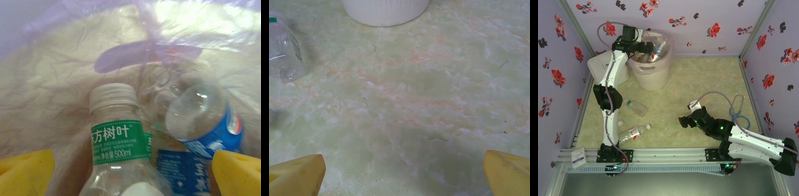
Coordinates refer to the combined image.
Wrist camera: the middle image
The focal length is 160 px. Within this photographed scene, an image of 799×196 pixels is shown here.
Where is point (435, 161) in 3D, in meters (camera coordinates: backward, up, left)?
(-0.225, -0.090, -0.050)

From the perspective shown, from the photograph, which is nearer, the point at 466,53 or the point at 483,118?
the point at 483,118

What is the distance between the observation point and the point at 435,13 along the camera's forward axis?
373mm

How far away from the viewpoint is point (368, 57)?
0.32 m

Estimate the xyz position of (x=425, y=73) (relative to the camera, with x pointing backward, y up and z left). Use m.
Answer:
(-0.296, 0.047, -0.046)

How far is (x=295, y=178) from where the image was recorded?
7.1cm

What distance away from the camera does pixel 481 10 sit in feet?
1.21

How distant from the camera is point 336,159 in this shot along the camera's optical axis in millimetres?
233

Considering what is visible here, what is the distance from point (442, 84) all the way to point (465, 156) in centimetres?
12.2

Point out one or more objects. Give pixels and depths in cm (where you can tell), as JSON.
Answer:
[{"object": "clear bottle", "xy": [283, 53]}, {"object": "table", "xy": [403, 101], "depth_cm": 27.1}]

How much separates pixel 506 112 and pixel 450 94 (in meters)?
0.09

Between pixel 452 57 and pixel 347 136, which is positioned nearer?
pixel 347 136

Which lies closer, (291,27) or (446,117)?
(446,117)

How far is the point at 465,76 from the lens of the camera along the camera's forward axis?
28.8cm

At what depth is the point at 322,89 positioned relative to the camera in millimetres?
289

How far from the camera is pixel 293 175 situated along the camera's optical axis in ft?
0.23

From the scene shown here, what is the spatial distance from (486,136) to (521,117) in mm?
68

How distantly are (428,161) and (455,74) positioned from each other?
16.0 cm
